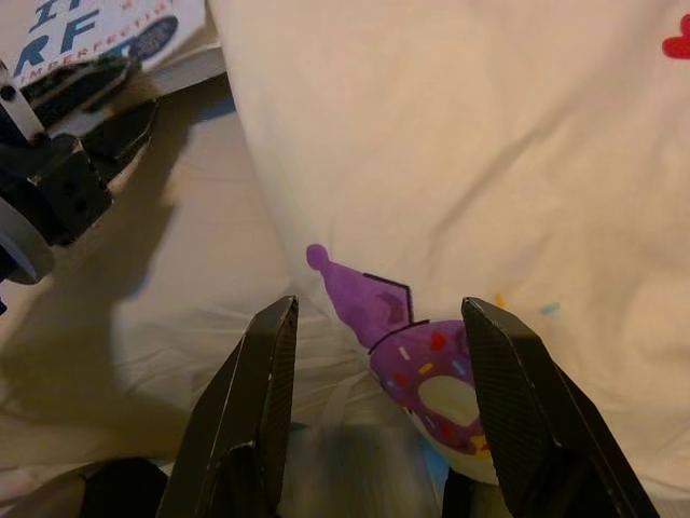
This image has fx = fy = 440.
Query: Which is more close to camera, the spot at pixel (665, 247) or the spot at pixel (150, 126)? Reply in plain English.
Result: In the depth comparison of the spot at pixel (665, 247) and the spot at pixel (150, 126), the closer one is the spot at pixel (665, 247).
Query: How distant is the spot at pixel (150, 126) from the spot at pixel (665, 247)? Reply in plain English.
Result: The estimated distance from the spot at pixel (150, 126) to the spot at pixel (665, 247) is 24.3 cm.
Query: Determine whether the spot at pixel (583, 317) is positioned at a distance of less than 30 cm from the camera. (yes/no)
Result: Yes.
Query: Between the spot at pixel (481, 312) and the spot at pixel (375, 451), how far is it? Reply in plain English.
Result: The distance of the spot at pixel (375, 451) from the spot at pixel (481, 312) is about 54.5 cm.
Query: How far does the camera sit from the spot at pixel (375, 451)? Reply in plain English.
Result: In this image, the depth of the spot at pixel (375, 451) is roughly 58.7 cm.
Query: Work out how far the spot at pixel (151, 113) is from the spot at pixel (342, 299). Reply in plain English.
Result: Going straight from the spot at pixel (151, 113) to the spot at pixel (342, 299) covers 15.3 cm.
